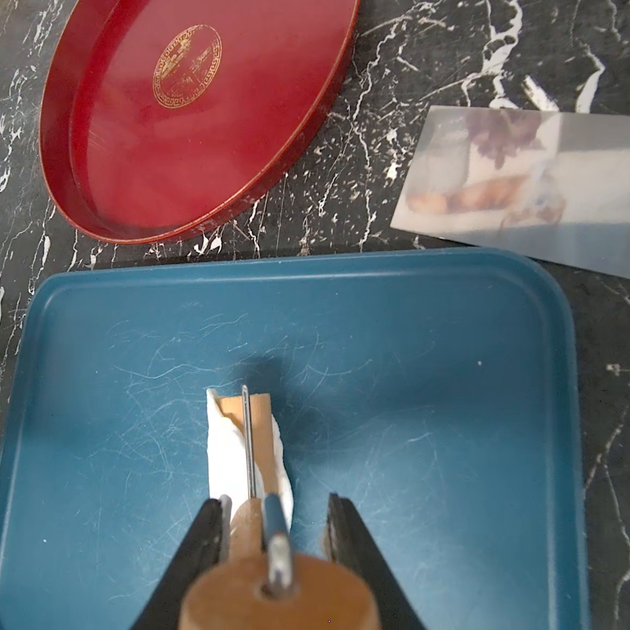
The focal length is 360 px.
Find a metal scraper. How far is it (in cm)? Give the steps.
Position in the image: (591, 204)
Endpoints: (602, 272), (612, 116)
Size in pixels = sqrt((612 - 602)^2 + (272 - 116)^2) = 156 px
True size: about 6.9 cm
Depth = focal length * true size / size in pixels = 360 * 6.9 / 156 = 15.9 cm
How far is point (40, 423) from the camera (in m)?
0.286
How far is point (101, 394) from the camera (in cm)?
26.3
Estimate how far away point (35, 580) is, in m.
0.261
